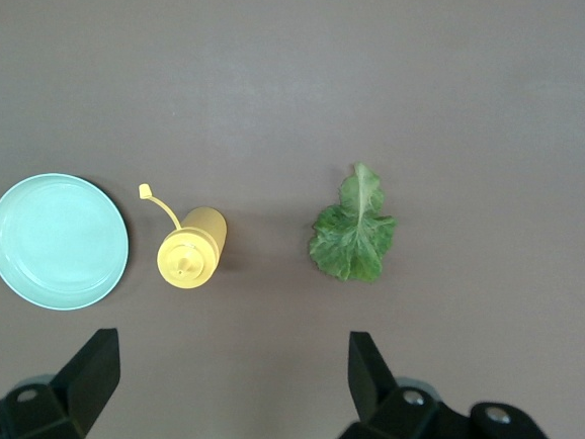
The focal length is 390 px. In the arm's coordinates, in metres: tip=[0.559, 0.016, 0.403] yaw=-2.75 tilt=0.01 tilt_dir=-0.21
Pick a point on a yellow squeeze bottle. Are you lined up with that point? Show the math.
Yellow squeeze bottle: at (190, 252)
Going straight down, the gripper lands at: (256, 210)
Offset right in the image ~ -0.064 m
Offset up in the image ~ -0.018 m
Image right, in the arm's axes = (cos(yaw), sin(yaw)) = (cos(-2.75), sin(-2.75)) = (-0.924, -0.382)
Image up, in the arm's axes = (-sin(yaw), cos(yaw)) = (0.382, -0.924)
Move = offset right * image right + offset up * image up = -0.064 * (-0.924, -0.382) + (-0.018) * (0.382, -0.924) = (0.052, 0.041) m
Target = tip + move = (0.559, 0.016) + (0.052, 0.041) = (0.611, 0.057) m
Distance to move = sqrt(0.052**2 + 0.041**2) = 0.066 m
Lined up (within 0.02 m)? 0.066 >= 0.02, so no
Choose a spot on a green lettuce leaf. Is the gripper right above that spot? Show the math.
Green lettuce leaf: at (349, 243)
Going straight down, the gripper lands at: (256, 210)
Offset right in the image ~ 0.131 m
Offset up in the image ~ -0.045 m
Image right, in the arm's axes = (cos(yaw), sin(yaw)) = (cos(-2.75), sin(-2.75)) = (-0.924, -0.382)
Image up, in the arm's axes = (-sin(yaw), cos(yaw)) = (0.382, -0.924)
Move = offset right * image right + offset up * image up = 0.131 * (-0.924, -0.382) + (-0.045) * (0.382, -0.924) = (-0.138, -0.008) m
Target = tip + move = (0.559, 0.016) + (-0.138, -0.008) = (0.421, 0.008) m
Distance to move = sqrt((-0.138)**2 + (-0.008)**2) = 0.138 m
Lined up (within 0.02 m)? 0.138 >= 0.02, so no
